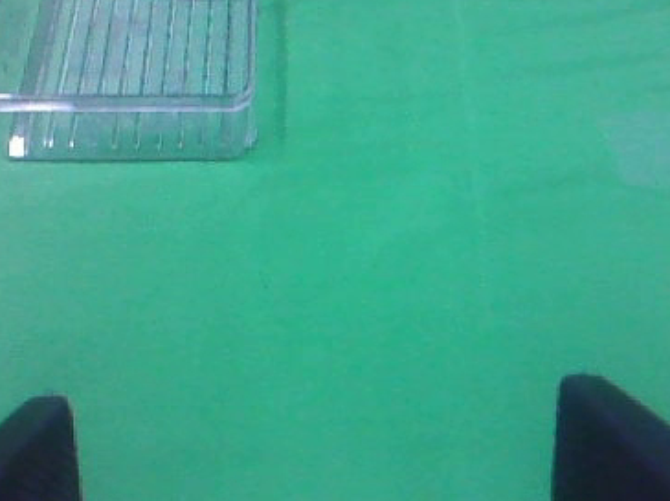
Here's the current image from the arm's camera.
Query: Judge whether the spot at 164,430 lies more than 7in away from the camera.
Result: Yes
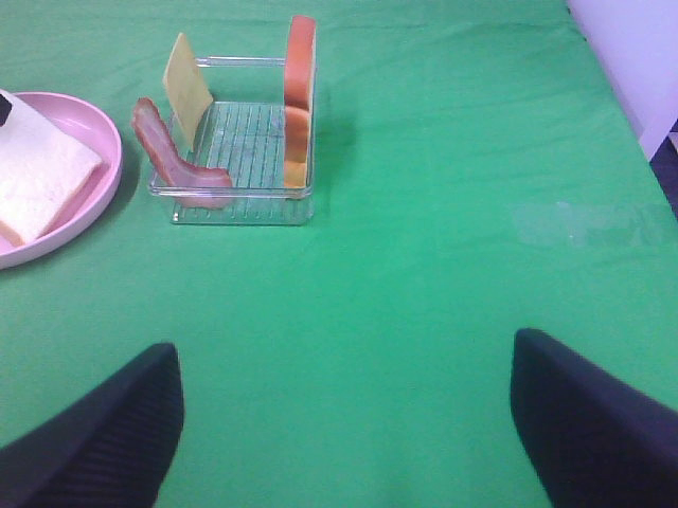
Query: Judge whether the spot at 363,407 lies more than 29in away from the camera.
Result: No
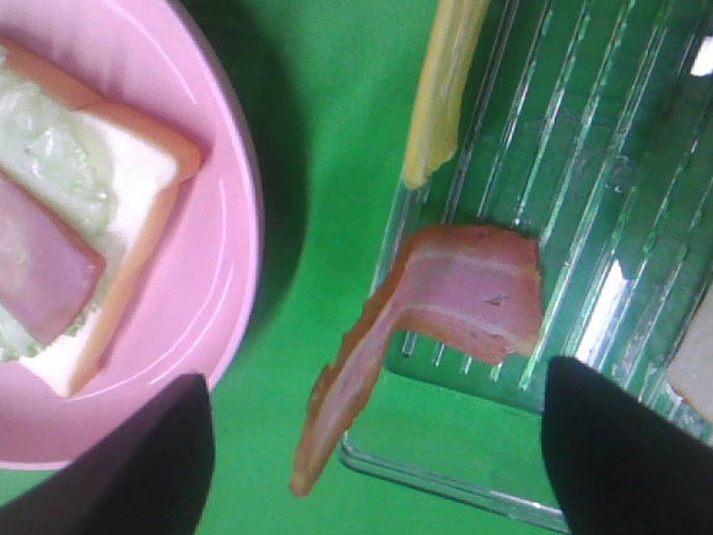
Query: Judge whether the spot at 561,16 lies more than 4in away from the camera.
Result: Yes
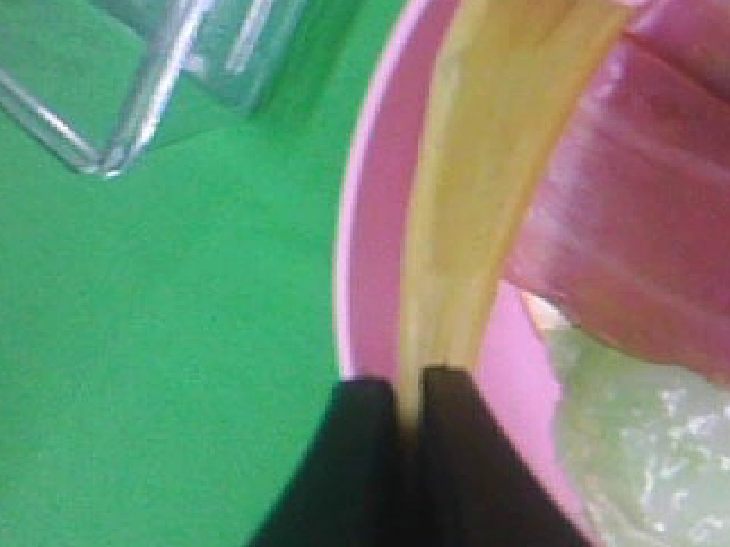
Query: Judge whether the spot at 543,301 lies more than 10in away from the camera.
Result: No
